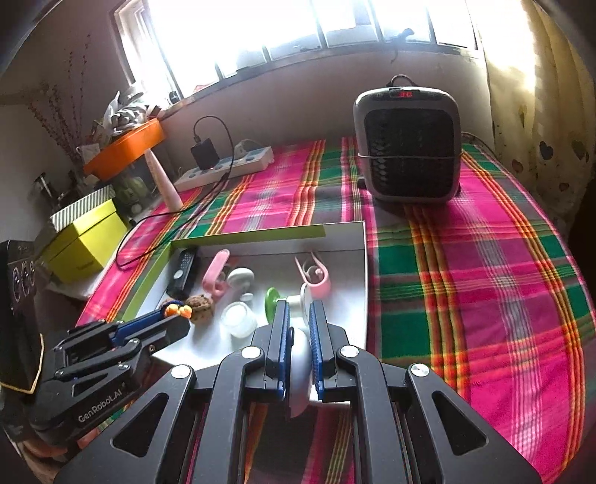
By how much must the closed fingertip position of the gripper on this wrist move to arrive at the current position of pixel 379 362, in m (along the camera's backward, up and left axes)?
(0.059, -0.004, -0.028)

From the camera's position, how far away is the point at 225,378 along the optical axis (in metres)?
0.064

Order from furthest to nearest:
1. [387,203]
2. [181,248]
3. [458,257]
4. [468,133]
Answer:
[468,133] → [181,248] → [387,203] → [458,257]

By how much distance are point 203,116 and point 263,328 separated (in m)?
0.628

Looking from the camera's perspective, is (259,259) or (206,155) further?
(206,155)

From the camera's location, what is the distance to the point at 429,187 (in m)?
0.210

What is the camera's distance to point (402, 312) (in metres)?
0.159

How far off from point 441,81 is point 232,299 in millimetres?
615

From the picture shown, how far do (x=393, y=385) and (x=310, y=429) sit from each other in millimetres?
92

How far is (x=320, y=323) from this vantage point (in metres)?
0.097

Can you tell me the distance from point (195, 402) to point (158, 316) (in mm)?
115

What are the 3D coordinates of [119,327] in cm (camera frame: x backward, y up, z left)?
(-12.7, -5.8, 13.4)

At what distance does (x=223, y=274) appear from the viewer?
0.719 feet

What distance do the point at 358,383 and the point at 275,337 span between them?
39 mm

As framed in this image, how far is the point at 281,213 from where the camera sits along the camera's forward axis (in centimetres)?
29.7

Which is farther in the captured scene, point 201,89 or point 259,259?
point 201,89

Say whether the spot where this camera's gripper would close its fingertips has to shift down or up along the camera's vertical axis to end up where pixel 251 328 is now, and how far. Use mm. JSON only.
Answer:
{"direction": "down", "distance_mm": 29}

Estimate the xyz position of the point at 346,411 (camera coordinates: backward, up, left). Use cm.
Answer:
(-12.0, -10.6, -3.3)

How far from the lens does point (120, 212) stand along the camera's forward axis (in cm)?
49.3

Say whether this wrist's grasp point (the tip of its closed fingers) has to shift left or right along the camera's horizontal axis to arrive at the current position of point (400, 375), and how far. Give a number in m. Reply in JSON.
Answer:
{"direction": "right", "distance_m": 0.037}

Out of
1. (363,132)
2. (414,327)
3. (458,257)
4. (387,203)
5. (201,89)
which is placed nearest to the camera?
(414,327)

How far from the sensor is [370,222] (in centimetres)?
24.1

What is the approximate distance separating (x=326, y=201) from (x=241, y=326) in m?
0.188

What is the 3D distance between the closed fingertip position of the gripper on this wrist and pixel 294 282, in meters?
0.080

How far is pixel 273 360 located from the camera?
75 mm

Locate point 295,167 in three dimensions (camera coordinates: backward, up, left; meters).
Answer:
(-0.399, 0.149, 0.002)

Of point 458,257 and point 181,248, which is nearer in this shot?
point 458,257
